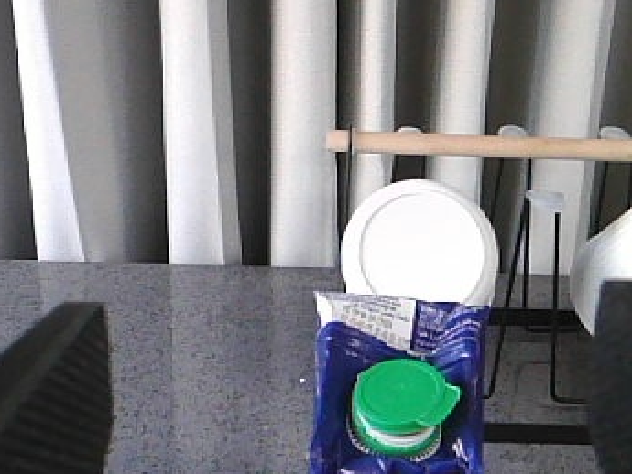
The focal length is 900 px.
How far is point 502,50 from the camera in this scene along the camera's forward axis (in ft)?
2.17

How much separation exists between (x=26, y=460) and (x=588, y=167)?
2.142 ft

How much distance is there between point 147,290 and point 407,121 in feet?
0.79

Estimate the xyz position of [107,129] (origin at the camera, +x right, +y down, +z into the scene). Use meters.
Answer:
(-0.161, -0.084, 0.701)

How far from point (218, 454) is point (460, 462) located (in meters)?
0.30

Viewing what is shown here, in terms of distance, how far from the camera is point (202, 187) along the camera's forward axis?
2.295ft

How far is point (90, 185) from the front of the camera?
71.5cm

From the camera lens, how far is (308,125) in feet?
2.18

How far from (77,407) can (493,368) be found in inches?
21.63

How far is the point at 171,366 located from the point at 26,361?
551 millimetres

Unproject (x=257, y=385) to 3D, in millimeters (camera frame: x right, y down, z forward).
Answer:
(-38, 97, 620)

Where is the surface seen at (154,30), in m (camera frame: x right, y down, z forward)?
(-0.124, -0.158, 0.683)

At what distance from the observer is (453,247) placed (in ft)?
1.61

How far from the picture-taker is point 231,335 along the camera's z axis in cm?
66.8

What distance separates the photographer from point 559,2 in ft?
2.06

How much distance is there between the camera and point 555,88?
0.66 meters

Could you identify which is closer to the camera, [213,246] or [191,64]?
[191,64]

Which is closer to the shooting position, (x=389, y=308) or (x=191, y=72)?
(x=389, y=308)

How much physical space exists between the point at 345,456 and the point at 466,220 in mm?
222

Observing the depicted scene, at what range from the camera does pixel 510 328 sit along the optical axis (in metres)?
0.67

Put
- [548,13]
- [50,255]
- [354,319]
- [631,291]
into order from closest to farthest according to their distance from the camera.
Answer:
[631,291] → [354,319] → [548,13] → [50,255]

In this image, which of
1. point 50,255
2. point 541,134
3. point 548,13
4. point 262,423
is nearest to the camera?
point 262,423

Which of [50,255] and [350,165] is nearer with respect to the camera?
[350,165]
